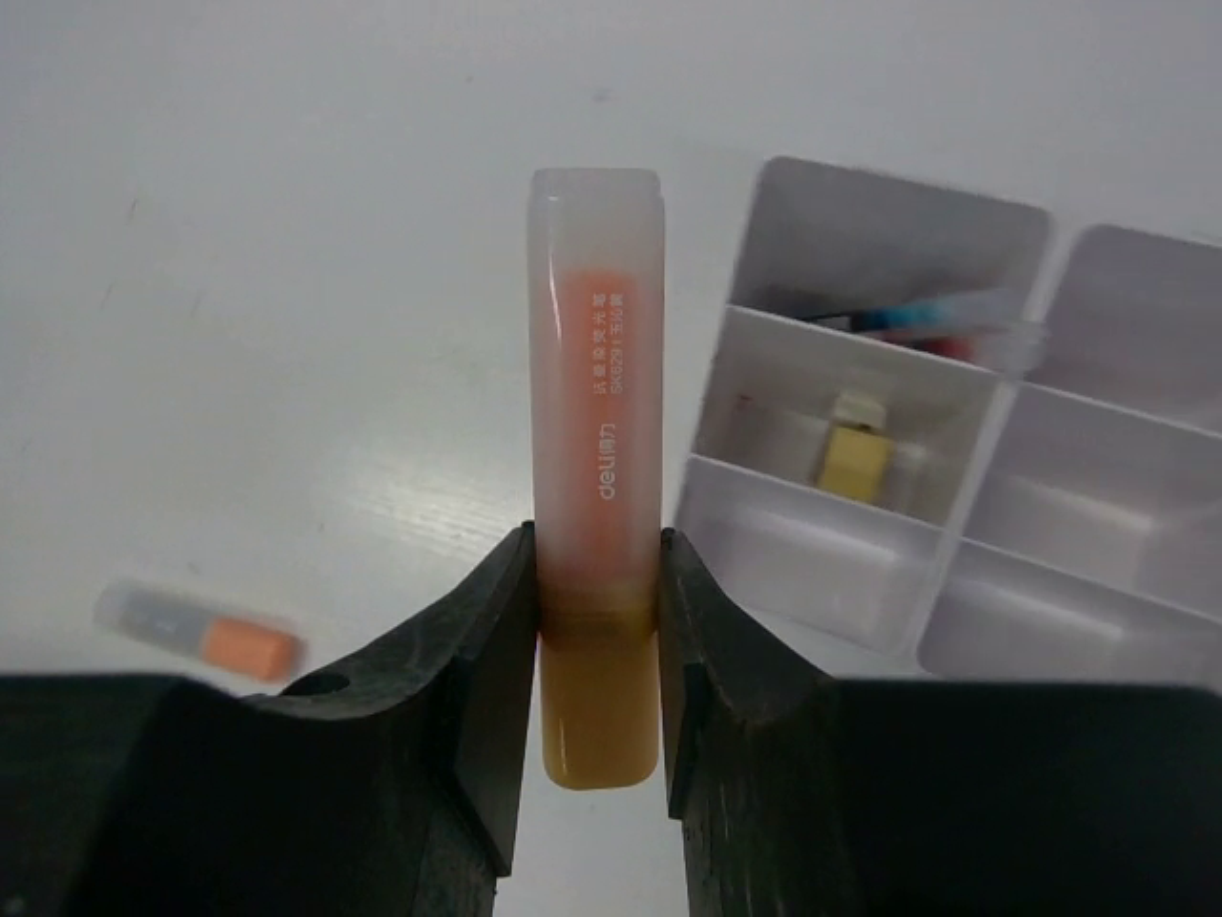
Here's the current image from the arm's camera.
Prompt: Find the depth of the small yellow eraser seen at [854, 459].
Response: 0.292 m.

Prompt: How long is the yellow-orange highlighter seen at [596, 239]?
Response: 0.116 m.

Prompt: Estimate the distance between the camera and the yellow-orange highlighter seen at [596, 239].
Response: 0.126 m.

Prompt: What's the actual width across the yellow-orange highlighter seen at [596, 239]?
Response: 0.022 m.

